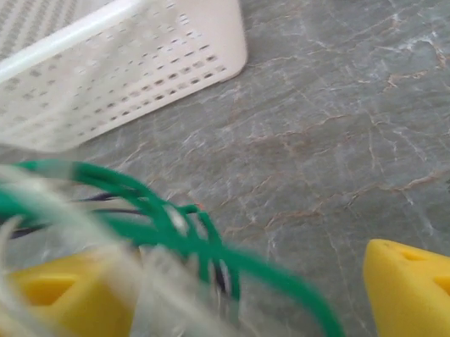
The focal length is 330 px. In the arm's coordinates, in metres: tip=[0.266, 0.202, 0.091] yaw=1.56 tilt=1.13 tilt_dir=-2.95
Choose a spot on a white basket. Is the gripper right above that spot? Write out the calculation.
White basket: pixel (55, 23)
Spot straight below the gripper: (319, 300)
Error right in the picture ≈ -0.262 m
Error up in the picture ≈ 0.298 m
Picture right, in the arm's axes = (cos(yaw), sin(yaw)) = (cos(1.56), sin(1.56)) = (0.011, 1.000)
Picture up, in the arm's axes = (-sin(yaw), cos(yaw)) = (-1.000, 0.011)
Move = error right · picture right + error up · picture up = -0.262 · (0.011, 1.000) + 0.298 · (-1.000, 0.011) = (-0.301, -0.259) m
Target = tip + move = (0.266, 0.202) + (-0.301, -0.259) = (-0.035, -0.057) m
Distance to move = √((-0.301)² + (-0.259)²) = 0.397 m
Lined up (within 0.02 m)? 0.397 ≥ 0.02, so no
